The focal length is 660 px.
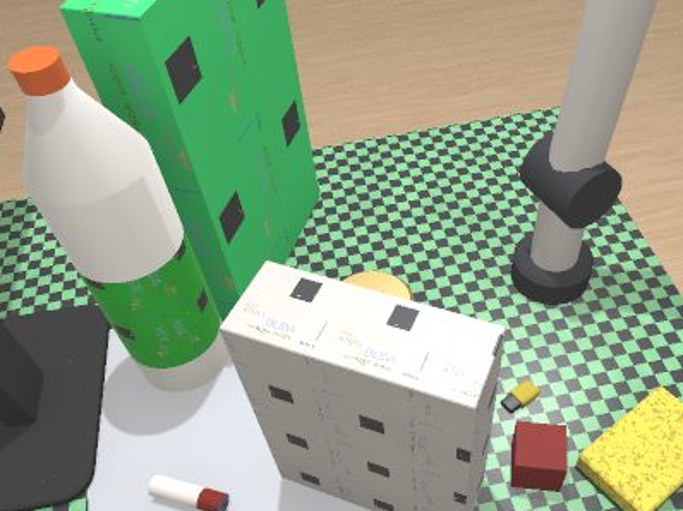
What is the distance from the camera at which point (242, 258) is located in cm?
62.9

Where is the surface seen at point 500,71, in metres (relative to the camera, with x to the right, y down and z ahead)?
(0.546, -0.617, 2.283)

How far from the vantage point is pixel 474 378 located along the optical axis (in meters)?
0.356

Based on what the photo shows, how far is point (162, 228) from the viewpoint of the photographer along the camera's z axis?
20.04 inches

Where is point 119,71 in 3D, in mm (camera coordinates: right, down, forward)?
(-150, -123, 481)

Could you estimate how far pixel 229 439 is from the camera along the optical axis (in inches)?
22.93

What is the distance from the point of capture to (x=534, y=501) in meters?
0.509

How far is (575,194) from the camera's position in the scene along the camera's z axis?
0.541 metres

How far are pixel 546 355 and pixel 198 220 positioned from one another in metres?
0.340

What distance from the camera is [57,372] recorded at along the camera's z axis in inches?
25.36

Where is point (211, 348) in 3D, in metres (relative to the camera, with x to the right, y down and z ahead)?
(-0.118, 0.088, 0.612)

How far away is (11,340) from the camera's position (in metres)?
0.599

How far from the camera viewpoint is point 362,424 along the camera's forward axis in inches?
16.25
